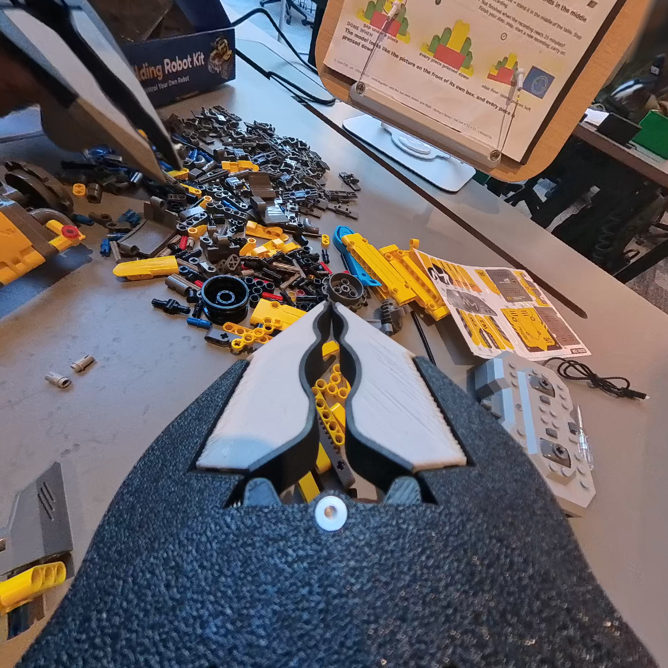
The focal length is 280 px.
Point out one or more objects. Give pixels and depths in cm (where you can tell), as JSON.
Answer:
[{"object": "grey studded block", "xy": [535, 426], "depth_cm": 17.8}, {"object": "dark blue box", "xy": [181, 68], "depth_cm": 33.6}, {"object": "sticker sheet", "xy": [499, 311], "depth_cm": 30.1}, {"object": "black cable", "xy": [596, 383]}, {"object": "black wheel", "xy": [224, 298], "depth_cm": 20.0}, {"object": "stand", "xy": [452, 72], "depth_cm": 34.6}]

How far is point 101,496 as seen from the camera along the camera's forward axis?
0.427ft

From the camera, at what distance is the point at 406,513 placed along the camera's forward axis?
52 mm

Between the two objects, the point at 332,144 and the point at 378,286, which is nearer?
the point at 378,286

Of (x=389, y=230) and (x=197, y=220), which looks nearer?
(x=197, y=220)

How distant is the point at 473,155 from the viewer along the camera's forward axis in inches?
14.42

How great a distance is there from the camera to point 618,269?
161.7 centimetres

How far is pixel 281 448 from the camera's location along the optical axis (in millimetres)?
67

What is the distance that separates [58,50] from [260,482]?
0.282m

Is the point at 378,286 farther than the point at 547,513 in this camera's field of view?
Yes

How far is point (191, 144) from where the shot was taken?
0.308 m

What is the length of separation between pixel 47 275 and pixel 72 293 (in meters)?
0.022

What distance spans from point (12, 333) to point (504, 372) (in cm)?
30.9

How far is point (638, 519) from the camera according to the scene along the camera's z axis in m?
0.205

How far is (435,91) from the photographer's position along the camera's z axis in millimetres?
352

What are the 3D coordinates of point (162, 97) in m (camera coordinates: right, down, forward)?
(-0.203, -0.281, 0.333)

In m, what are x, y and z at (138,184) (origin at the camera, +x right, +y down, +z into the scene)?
(-0.172, -0.131, 0.246)

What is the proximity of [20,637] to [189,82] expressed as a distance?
0.505 meters
